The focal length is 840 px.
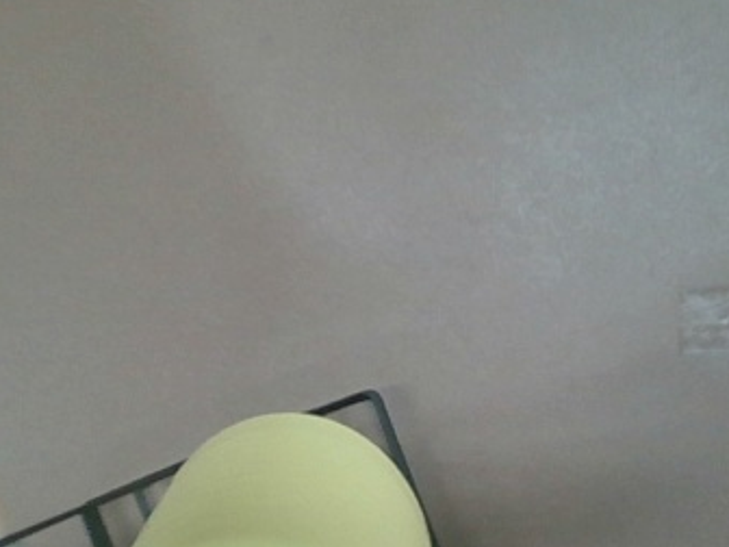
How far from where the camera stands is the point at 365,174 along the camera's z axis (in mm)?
333

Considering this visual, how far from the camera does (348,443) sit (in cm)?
17.9

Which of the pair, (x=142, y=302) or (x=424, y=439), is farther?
(x=142, y=302)

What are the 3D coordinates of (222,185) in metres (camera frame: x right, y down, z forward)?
(-0.057, -0.035, 0.342)

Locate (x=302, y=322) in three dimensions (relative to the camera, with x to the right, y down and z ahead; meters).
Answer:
(-0.025, 0.020, 0.332)

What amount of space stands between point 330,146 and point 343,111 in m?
0.014

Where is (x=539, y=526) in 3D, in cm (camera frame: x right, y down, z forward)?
(6.6, 9.6, 31.2)

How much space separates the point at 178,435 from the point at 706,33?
251 mm

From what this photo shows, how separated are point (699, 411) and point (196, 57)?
0.238 meters

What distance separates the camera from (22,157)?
35.7cm

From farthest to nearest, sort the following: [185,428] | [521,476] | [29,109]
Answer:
1. [29,109]
2. [185,428]
3. [521,476]

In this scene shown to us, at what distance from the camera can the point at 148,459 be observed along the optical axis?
1.107 ft

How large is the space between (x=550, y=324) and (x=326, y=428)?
15.5cm

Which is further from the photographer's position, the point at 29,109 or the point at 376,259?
the point at 29,109

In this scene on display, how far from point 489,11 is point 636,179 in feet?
0.275

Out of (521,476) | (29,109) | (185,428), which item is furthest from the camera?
(29,109)

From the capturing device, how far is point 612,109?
32.0 centimetres

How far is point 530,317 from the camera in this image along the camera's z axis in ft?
1.044

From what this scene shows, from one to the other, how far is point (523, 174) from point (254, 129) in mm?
107

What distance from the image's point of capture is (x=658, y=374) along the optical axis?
309 mm

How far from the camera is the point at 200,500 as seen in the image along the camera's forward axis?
0.463 ft

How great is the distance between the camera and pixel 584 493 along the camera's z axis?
0.310 metres
